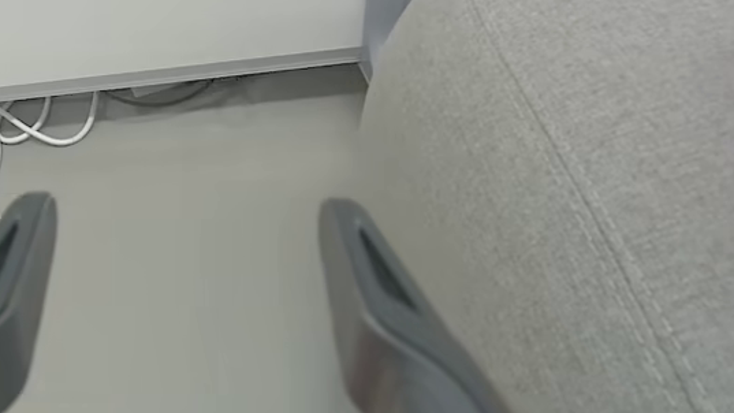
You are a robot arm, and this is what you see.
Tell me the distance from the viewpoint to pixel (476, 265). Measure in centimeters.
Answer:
29.4 cm
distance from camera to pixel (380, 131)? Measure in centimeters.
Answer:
42.4 cm
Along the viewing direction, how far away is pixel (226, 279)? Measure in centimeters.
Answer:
63.5 cm
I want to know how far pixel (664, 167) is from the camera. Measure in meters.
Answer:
0.259 m
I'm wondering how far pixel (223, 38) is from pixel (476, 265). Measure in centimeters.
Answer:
50.9 cm
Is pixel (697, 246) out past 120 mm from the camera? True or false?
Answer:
true
